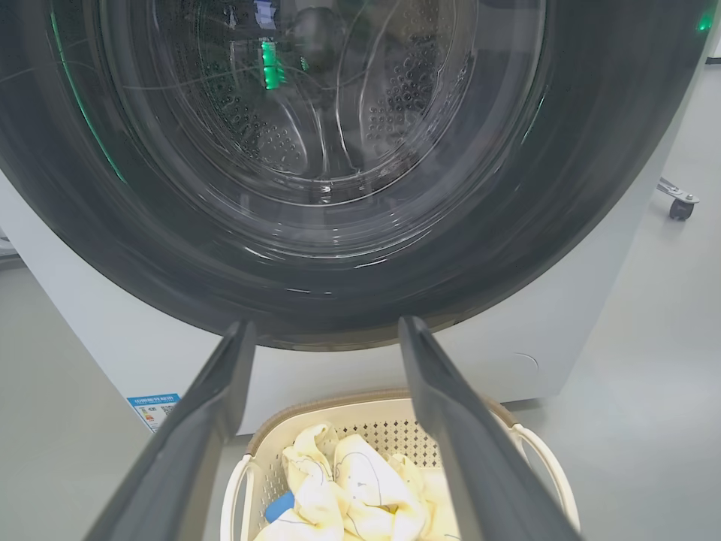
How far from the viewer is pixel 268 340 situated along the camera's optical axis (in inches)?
13.84

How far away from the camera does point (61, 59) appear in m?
0.23

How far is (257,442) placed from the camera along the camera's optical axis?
1.221ft

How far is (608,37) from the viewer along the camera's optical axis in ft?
0.84

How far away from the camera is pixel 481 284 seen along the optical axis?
34.4cm

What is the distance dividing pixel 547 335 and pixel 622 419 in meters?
0.22

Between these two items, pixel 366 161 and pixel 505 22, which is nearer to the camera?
pixel 505 22

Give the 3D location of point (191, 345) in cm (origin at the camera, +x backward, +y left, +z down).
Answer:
(-39.1, 18.8, 8.3)

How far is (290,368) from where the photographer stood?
0.43 meters

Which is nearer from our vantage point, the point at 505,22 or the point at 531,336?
the point at 505,22

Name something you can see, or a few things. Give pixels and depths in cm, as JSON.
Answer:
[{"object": "white washing machine", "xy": [87, 324], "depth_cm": 35.8}, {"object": "basket", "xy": [320, 409], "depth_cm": 40.9}, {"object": "clothes", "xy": [357, 489], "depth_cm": 35.4}, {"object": "washing machine door", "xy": [64, 187], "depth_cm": 25.8}, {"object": "caster wheel", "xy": [680, 207], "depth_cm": 98.6}]

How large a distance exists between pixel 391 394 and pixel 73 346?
686mm

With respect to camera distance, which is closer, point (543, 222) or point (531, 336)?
point (543, 222)

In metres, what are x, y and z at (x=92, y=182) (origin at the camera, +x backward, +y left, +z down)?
(-0.267, 0.208, -0.069)

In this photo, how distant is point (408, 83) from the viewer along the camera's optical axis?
32.8 centimetres

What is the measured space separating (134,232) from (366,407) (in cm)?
30.2

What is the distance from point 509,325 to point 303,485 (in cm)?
28.3

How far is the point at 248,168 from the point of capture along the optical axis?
34.3 centimetres
